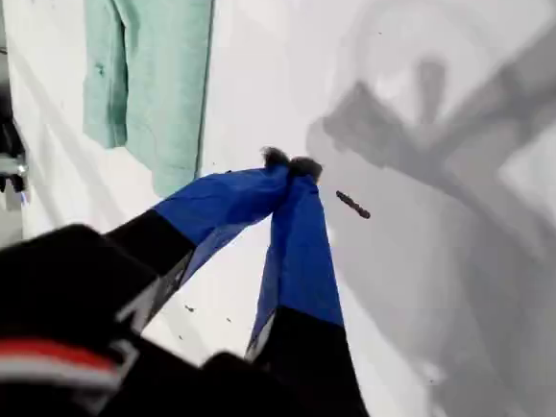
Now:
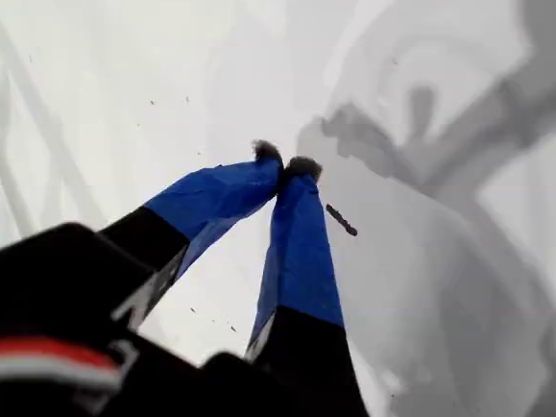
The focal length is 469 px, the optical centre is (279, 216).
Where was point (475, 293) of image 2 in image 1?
[494, 257]
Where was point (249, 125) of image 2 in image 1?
[255, 128]
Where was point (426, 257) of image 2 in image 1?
[440, 228]
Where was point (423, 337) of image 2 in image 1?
[450, 313]
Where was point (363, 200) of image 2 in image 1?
[370, 180]
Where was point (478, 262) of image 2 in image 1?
[492, 223]
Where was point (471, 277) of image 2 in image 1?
[488, 240]
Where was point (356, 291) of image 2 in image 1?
[377, 276]
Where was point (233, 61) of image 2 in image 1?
[233, 68]
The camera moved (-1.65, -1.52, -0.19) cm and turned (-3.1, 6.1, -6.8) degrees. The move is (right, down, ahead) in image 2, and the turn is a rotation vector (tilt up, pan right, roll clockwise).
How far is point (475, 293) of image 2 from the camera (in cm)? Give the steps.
In image 1: (494, 257)
Lens distortion: small
Corrected for the turn = (494, 257) rotated by (3.1, -6.1, 6.8) degrees = (431, 252)
Parallax in x = 431 - 475 = -44 px
Pixels from centre = 431 - 279 = 152 px
Depth = (focal length · move right - pixels from centre · move ahead) / parallax = (469 · (-1.65) - 152 · (-0.19)) / (-44) = (-773.85 - (-28.88)) / (-44) = -744.97 / (-44) = 16.9 cm
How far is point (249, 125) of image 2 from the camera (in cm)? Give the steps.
In image 1: (255, 128)
Lens distortion: small
Corrected for the turn = (255, 128) rotated by (3.1, -6.1, 6.8) degrees = (216, 95)
Parallax in x = 216 - 249 = -33 px
Pixels from centre = 216 - 279 = -63 px
Depth = (focal length · move right - pixels from centre · move ahead) / parallax = (469 · (-1.65) - (-63) · (-0.19)) / (-33) = (-773.85 - 11.97) / (-33) = -785.82 / (-33) = 23.8 cm
